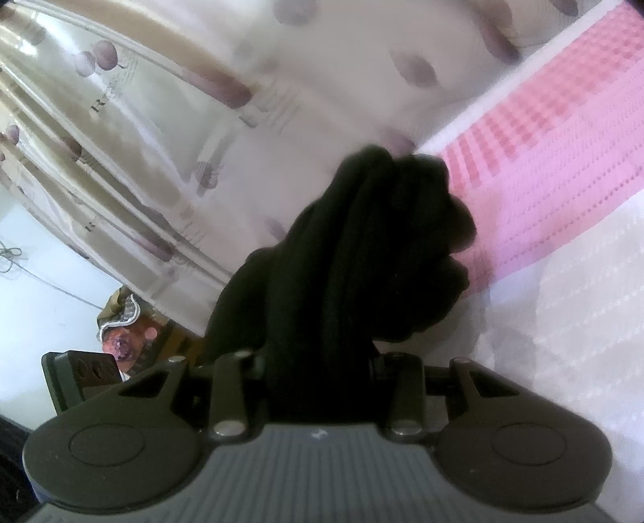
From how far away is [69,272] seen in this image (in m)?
1.25

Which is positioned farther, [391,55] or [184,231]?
[184,231]

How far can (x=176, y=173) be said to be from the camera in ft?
2.32

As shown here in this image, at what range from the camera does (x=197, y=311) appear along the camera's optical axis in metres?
1.14

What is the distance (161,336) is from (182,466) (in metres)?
1.27

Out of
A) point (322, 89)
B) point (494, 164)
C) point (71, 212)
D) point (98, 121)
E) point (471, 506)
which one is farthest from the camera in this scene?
point (71, 212)

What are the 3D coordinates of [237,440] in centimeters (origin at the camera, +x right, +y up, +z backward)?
(-1.8, -3.6, -5.4)

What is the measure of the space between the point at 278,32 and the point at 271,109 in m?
0.15

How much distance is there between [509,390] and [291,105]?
1.818 ft

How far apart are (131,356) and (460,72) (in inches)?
55.79

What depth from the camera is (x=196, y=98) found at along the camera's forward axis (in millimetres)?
547

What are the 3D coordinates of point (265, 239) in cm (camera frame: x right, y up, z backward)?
(-15.0, 8.2, -81.1)

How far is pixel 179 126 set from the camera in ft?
2.00

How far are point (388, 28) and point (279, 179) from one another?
0.40 meters

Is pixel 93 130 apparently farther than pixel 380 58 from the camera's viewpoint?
Yes

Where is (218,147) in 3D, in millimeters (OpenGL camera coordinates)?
(-235, 280, -627)

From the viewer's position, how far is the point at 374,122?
19.78 inches

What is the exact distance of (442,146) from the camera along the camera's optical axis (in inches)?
16.66

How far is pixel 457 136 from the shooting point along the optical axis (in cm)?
40.0

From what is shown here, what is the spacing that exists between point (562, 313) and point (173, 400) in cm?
18.6

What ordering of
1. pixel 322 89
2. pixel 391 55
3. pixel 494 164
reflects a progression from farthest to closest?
pixel 322 89
pixel 391 55
pixel 494 164

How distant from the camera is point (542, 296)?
14.8cm

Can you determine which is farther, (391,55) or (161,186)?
(161,186)
